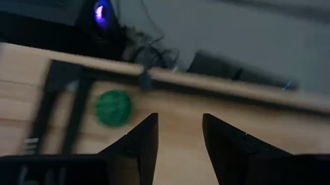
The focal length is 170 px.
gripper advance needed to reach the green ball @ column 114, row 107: 136 millimetres
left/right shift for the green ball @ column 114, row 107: Left: 90 millimetres
